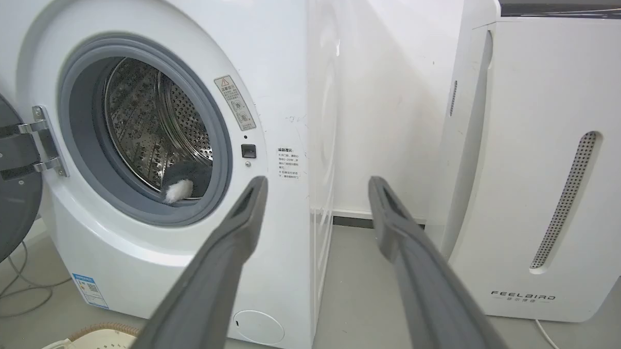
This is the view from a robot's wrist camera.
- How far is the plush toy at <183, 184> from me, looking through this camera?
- 58.2 centimetres
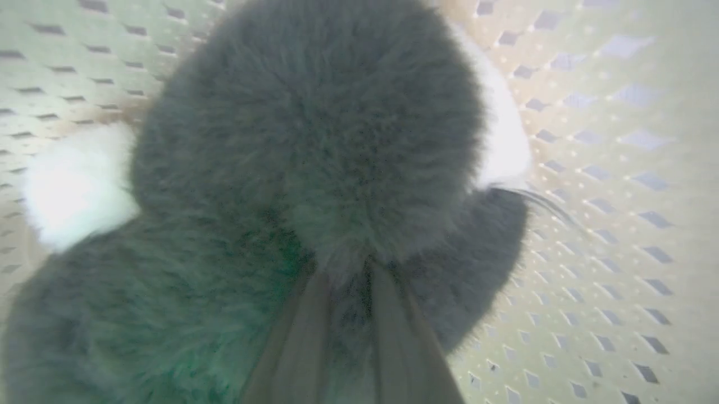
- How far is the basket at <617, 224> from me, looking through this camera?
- 9.5 centimetres
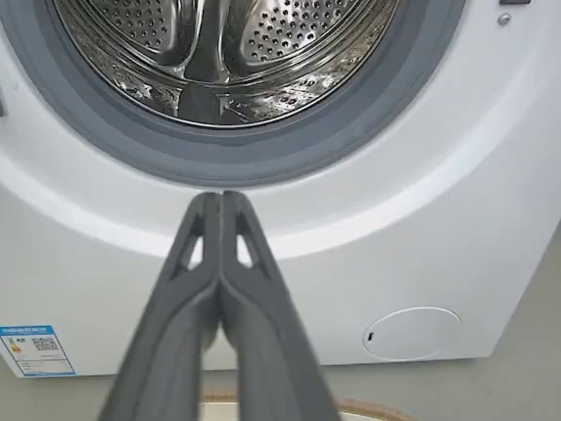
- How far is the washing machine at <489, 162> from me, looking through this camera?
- 43.0 centimetres
